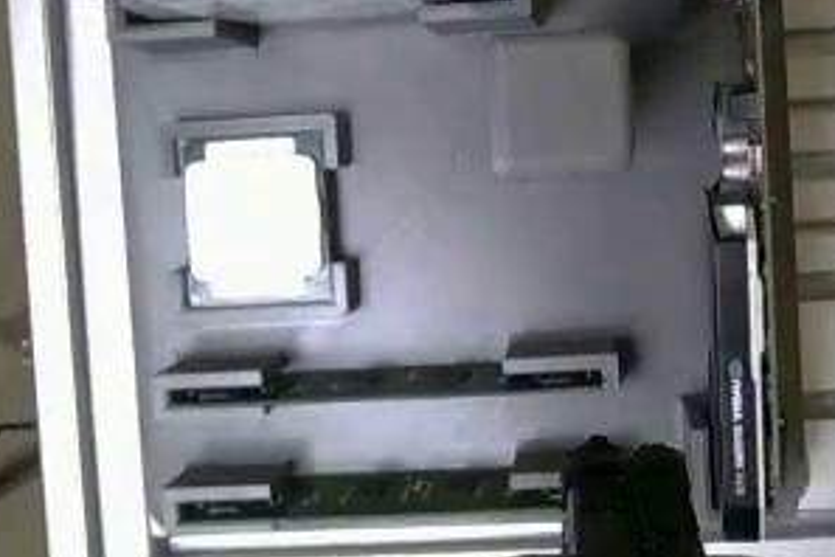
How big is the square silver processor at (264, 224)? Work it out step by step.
Physical size ≈ 6.5 cm
Endpoints: (258, 118), (270, 323)
Apparent size = √((270 - 258)² + (323 - 118)²) = 205 px
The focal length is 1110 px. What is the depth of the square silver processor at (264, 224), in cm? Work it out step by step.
Distance from the camera = focal length × physical size / apparent size = 1110 × 6.5 / 205 = 35.2 cm
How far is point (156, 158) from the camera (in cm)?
36.1
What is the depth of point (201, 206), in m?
0.348
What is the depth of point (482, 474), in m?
0.357
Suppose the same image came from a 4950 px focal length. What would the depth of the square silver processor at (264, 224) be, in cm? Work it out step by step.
Distance from the camera = focal length × physical size / apparent size = 4950 × 6.5 / 205 = 157.0 cm
